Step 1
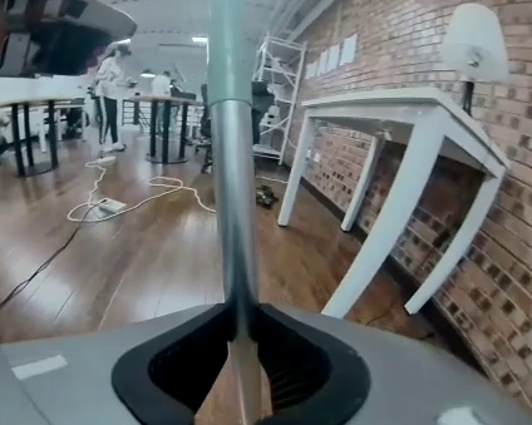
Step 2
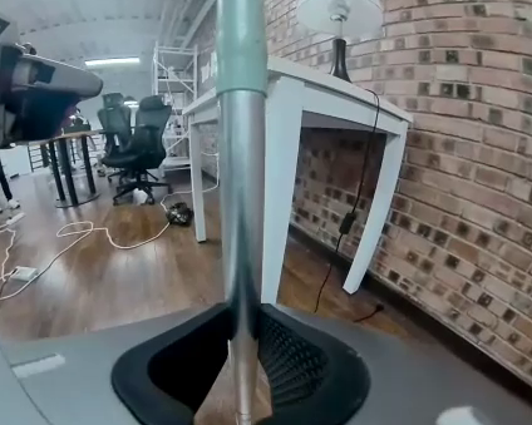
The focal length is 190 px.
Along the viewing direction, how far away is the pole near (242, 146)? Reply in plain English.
The distance between the lens and the pole near (242, 146) is 92 mm.

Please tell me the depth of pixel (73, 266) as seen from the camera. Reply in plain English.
Pixel (73, 266) appears at a camera distance of 722 mm.

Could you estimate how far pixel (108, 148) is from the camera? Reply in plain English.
In camera coordinates, pixel (108, 148) has a depth of 1988 mm.

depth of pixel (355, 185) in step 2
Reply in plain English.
Relative to the camera, pixel (355, 185) in step 2 sits at a depth of 830 mm.

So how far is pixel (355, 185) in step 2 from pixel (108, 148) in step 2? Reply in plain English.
The direct distance between pixel (355, 185) in step 2 and pixel (108, 148) in step 2 works out to 2892 mm.

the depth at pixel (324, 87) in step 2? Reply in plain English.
Looking through the camera, pixel (324, 87) in step 2 is about 310 mm away.

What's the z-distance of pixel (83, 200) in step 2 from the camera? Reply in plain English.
The camera sees pixel (83, 200) in step 2 at a depth of 1540 mm.

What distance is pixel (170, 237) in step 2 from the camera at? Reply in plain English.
The camera sees pixel (170, 237) in step 2 at a depth of 1130 mm.

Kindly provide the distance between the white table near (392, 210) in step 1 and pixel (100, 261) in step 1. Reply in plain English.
Pixel (100, 261) in step 1 lies at a distance from the white table near (392, 210) in step 1 of about 1041 mm.

